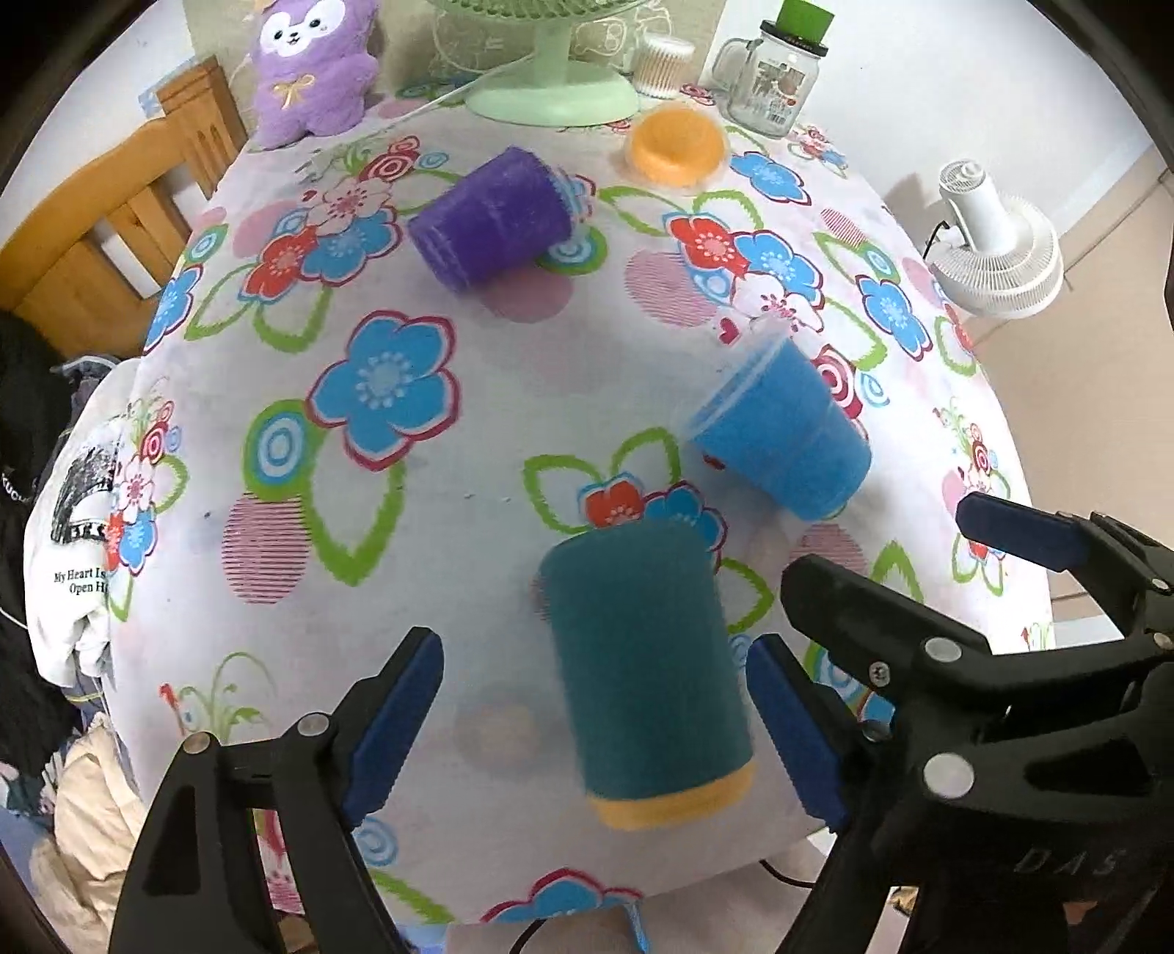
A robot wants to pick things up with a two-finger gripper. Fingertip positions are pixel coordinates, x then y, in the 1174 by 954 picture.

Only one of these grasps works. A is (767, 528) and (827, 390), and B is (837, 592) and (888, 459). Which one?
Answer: A

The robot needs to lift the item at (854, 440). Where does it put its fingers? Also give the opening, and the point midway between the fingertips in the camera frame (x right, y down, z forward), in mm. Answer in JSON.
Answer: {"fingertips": [[705, 385], [852, 504]], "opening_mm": 89, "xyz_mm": [86, -30, 189]}

